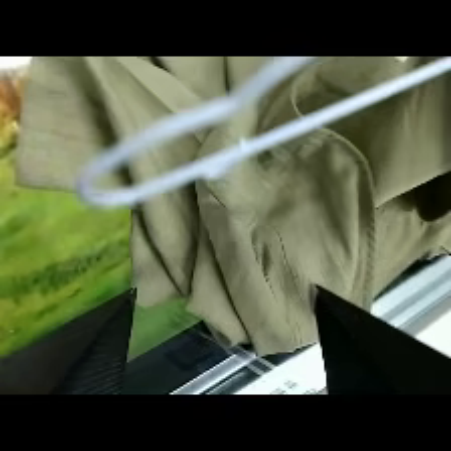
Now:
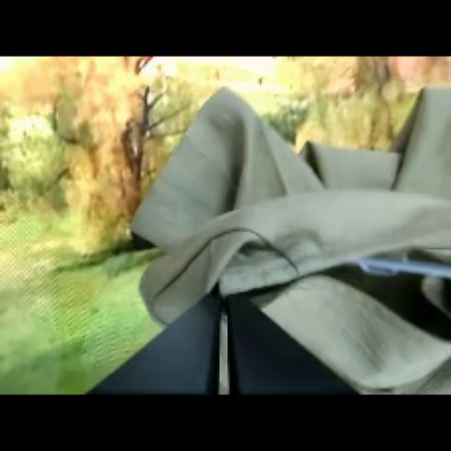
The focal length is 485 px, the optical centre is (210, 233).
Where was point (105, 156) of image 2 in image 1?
out of view
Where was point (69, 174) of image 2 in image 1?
out of view
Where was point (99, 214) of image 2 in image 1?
out of view
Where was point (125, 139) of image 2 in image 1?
out of view
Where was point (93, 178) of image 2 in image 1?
out of view
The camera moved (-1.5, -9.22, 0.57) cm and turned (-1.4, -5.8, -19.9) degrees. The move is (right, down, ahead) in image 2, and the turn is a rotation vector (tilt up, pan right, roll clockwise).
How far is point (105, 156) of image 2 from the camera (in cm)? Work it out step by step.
Same point in image 1: out of view, so can't triangulate
Depth ~ 30.0 cm
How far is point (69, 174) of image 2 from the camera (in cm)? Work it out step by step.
Same point in image 1: out of view, so can't triangulate
Depth ~ 29.6 cm
